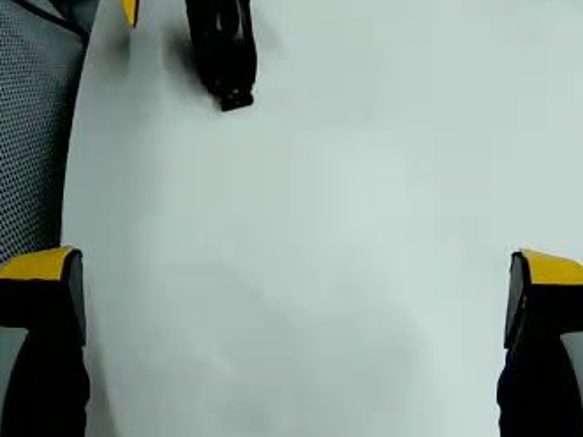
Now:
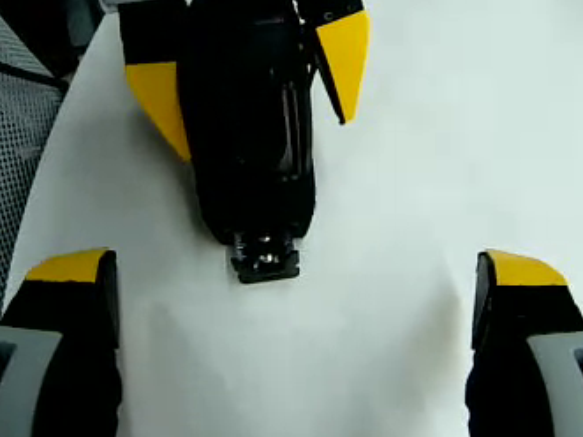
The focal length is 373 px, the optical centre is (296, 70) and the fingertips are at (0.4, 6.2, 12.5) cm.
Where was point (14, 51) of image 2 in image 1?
[50, 8]
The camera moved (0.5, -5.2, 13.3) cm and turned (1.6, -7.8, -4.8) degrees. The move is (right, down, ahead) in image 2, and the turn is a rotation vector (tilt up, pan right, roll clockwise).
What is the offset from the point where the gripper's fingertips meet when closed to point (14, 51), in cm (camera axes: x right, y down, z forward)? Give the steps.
Match in image 1: (50, 8)
Lens distortion: too large to triangulate
Estimated depth ≈ 20.8 cm
Right of the camera ≈ -19.8 cm
Down from the camera ≈ -1.3 cm
Offset = (right, down, depth) - fingertips = (-19.8, -1.3, 20.8) - (0.4, 6.2, 12.5) = (-20.2, -7.5, 8.3) cm
If I closed now, would that point be between the fingertips? no
